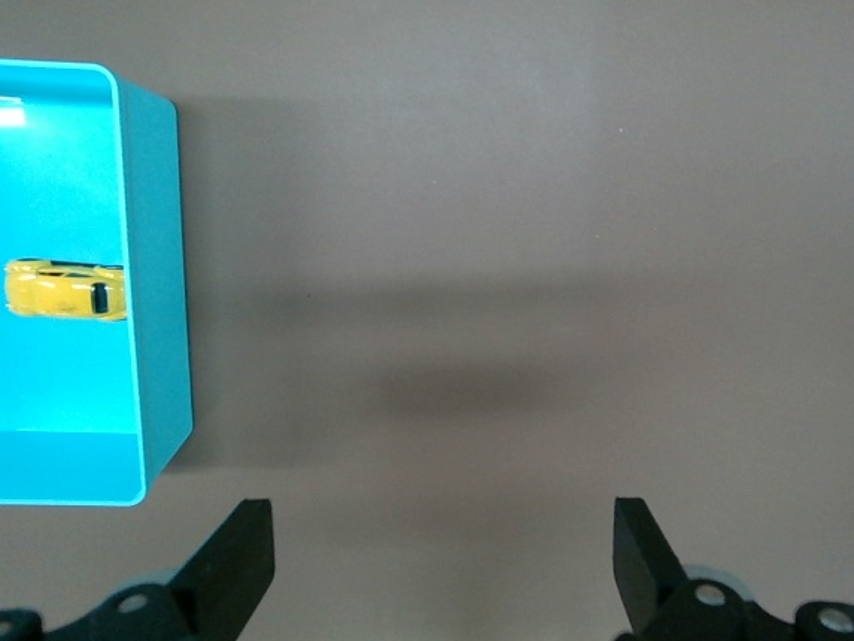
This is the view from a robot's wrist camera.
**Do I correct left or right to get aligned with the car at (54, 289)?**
left

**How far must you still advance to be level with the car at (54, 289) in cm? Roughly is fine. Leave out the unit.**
30

